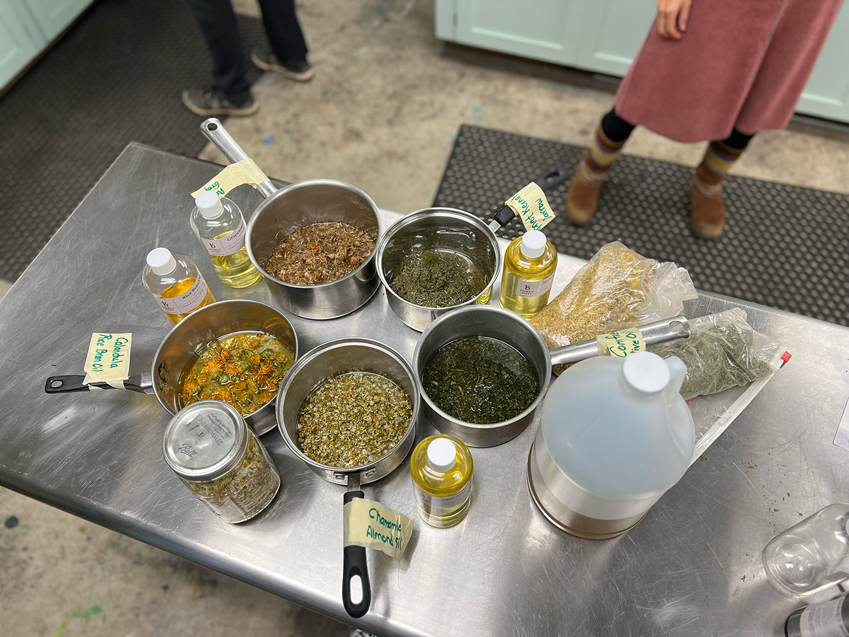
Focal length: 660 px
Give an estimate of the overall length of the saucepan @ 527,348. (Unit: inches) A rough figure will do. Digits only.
13
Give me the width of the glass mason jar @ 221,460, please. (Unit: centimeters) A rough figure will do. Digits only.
9
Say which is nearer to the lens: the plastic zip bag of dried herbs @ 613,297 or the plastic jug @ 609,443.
plastic jug
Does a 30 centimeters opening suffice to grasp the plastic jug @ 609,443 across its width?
Yes.
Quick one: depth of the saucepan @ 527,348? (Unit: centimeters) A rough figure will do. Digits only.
82
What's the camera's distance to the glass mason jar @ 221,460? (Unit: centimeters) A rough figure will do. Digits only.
66
